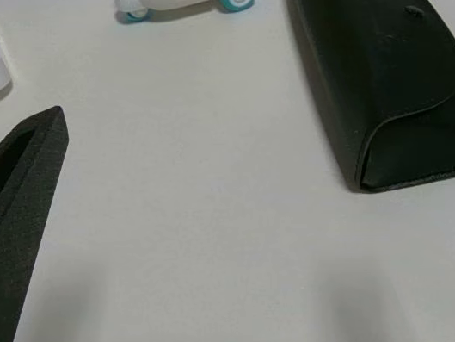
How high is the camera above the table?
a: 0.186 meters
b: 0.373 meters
a: 0.186 meters

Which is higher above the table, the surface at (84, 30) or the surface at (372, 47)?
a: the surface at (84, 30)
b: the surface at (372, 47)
b: the surface at (372, 47)

